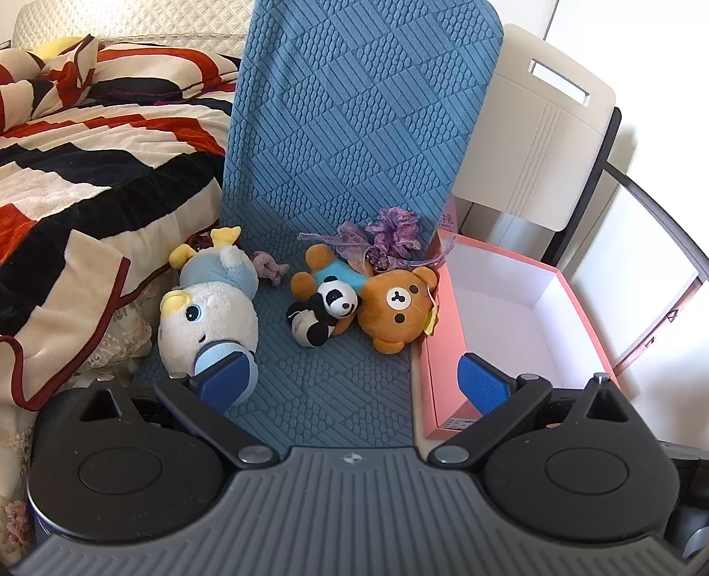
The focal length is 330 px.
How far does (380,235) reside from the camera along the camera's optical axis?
0.543 metres

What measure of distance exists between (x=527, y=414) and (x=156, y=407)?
0.104 m

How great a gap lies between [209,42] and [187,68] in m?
0.405

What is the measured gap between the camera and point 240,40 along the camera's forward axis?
1009mm

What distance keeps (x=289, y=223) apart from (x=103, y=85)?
2.811ft

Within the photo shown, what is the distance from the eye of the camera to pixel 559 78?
431 mm

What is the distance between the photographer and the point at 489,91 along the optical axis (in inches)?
18.50

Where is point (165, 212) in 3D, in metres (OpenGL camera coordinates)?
(-0.278, 0.110, -0.446)

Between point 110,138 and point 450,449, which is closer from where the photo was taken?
point 450,449

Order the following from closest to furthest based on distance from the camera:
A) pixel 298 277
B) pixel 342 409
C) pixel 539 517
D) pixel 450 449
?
pixel 539 517 → pixel 450 449 → pixel 342 409 → pixel 298 277

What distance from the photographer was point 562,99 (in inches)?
17.72

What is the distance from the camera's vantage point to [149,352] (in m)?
0.409

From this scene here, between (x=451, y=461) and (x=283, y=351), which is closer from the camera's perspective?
(x=451, y=461)

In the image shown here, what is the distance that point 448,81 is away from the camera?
41.1 centimetres

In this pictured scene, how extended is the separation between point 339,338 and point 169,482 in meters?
0.454

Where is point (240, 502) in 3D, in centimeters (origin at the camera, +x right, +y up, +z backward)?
(-1.9, -3.8, -4.7)

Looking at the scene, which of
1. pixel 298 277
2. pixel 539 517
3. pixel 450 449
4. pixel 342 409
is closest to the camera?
pixel 539 517

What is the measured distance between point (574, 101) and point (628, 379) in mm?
516

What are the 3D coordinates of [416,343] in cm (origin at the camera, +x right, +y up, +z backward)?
(10.3, -9.1, -51.5)

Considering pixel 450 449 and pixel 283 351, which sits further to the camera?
pixel 283 351

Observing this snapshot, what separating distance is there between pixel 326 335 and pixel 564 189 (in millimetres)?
527

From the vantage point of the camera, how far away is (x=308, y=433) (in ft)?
1.242

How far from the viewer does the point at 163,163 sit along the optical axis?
467 mm
